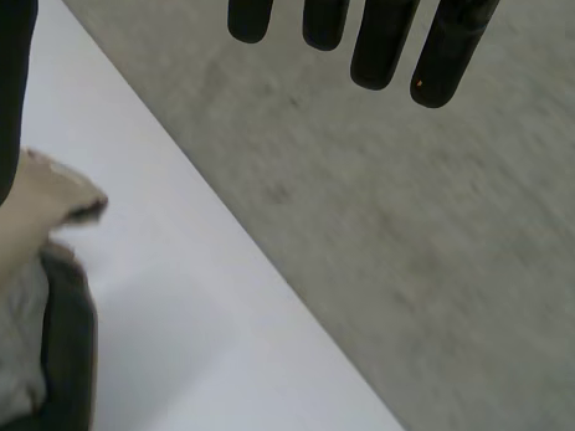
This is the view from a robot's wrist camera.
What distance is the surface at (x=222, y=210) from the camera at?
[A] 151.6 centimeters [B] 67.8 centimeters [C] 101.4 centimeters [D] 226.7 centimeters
B

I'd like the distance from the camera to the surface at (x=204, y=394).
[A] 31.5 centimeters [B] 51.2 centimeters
B

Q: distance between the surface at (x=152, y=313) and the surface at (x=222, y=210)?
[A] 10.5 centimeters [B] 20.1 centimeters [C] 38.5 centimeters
B

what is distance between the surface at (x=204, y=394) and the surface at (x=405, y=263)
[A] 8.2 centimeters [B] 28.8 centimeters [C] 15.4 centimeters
B

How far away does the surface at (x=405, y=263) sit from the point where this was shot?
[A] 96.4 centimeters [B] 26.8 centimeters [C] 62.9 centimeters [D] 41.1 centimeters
C

